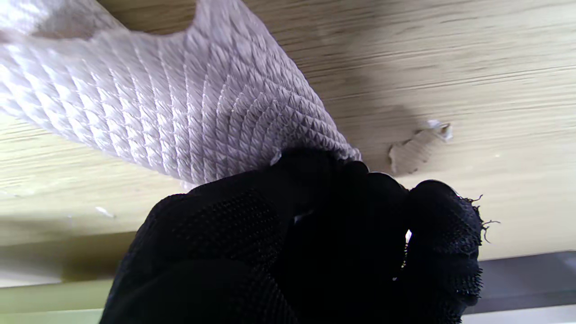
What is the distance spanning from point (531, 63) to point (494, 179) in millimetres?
102

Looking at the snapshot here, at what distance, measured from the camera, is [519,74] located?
0.261ft

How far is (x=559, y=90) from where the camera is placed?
0.283 feet

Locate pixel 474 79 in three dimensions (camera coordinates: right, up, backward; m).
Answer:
(0.064, 0.029, -0.080)

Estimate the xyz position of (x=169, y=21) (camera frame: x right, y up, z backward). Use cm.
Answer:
(-2.8, 3.7, -6.2)

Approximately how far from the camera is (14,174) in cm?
11.1

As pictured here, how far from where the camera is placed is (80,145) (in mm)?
97

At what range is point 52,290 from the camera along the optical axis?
170 millimetres

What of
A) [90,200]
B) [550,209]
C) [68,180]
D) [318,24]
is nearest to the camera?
[318,24]

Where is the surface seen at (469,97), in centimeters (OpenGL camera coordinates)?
(6.8, 2.5, -8.8)

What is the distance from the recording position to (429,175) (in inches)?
5.48

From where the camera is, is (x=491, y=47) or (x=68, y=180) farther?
(x=68, y=180)

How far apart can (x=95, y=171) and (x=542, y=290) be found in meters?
0.691

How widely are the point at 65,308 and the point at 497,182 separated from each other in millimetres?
288

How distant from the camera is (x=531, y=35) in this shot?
0.067 meters

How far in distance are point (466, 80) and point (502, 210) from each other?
0.196 metres

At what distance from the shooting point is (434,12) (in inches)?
2.41

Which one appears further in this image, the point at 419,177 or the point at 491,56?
the point at 419,177

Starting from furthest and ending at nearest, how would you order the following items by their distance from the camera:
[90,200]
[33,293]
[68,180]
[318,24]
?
[33,293], [90,200], [68,180], [318,24]

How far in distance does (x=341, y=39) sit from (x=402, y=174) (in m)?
0.094

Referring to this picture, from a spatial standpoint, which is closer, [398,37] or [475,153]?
[398,37]

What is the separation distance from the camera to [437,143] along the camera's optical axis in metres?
0.112

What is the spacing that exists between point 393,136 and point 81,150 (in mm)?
130
